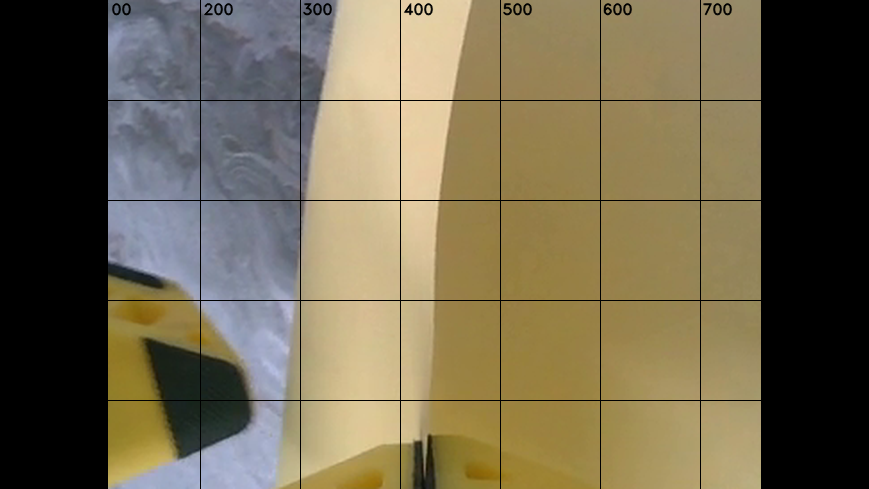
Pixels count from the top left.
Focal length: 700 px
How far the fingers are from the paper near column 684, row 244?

6.0 centimetres

